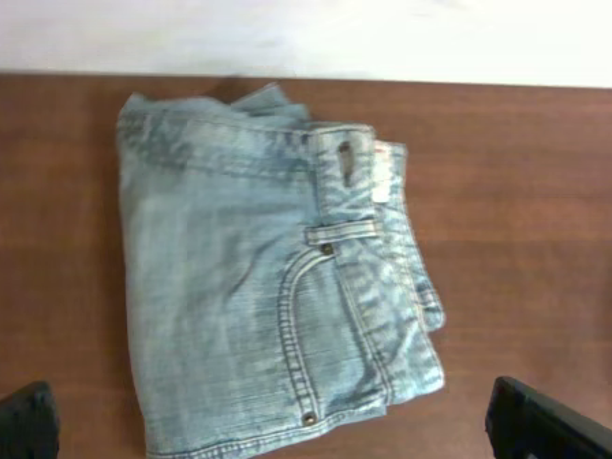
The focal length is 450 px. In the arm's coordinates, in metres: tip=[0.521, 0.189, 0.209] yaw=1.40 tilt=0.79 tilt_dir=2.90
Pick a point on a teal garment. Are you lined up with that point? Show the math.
Teal garment: pixel (284, 306)
Where the gripper would land if lowered straight down: (250, 399)
Offset right in the picture ≈ 0.022 m
Offset up in the picture ≈ 0.057 m
Picture right, in the arm's axes = (cos(yaw), sin(yaw)) = (cos(1.40), sin(1.40)) = (0.170, 0.985)
Picture up, in the arm's axes = (-sin(yaw), cos(yaw)) = (-0.985, 0.170)
Move = offset right × picture right + offset up × picture up = 0.022 × (0.170, 0.985) + 0.057 × (-0.985, 0.170) = (-0.052, 0.031) m
Goal = tip + move = (0.521, 0.189) + (-0.052, 0.031) = (0.469, 0.220) m
Distance to move = √((-0.052)² + 0.031²) = 0.061 m
Lined up (within 0.02 m)? 0.061 ≥ 0.02, so no
